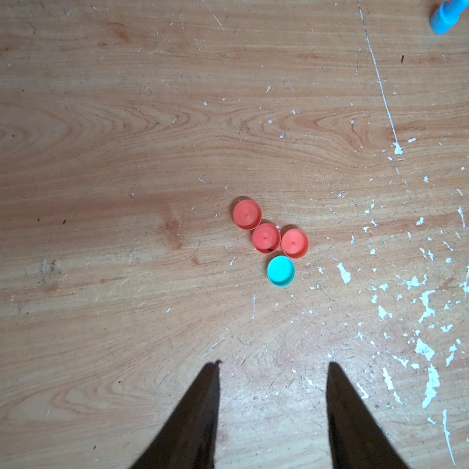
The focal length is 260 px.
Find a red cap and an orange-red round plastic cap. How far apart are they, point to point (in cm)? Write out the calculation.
Red cap: pixel (267, 238), depth ≈ 24.6 cm
Orange-red round plastic cap: pixel (246, 213), depth ≈ 24.5 cm
Gap across the image ≈ 2.9 cm
Depth gap = 24.6 - 24.5 = 0.1 cm
Distance = sqrt(gap across the image^2 + depth gap^2) = sqrt(2.9^2 + 0.1^2) = 2.9 cm
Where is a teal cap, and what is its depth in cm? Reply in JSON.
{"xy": [280, 271], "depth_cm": 24.5}
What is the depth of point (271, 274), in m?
0.243
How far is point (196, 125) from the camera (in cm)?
24.9
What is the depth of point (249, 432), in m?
0.230
